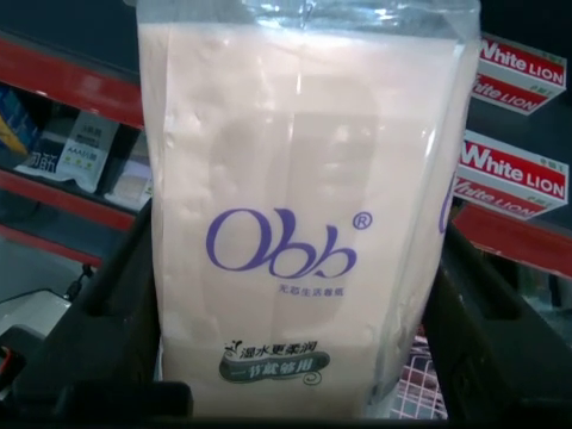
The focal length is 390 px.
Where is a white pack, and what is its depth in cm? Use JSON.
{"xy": [305, 99], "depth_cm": 6.8}
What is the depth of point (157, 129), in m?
0.073
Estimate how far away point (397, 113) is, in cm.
6.9
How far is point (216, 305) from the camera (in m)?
0.083
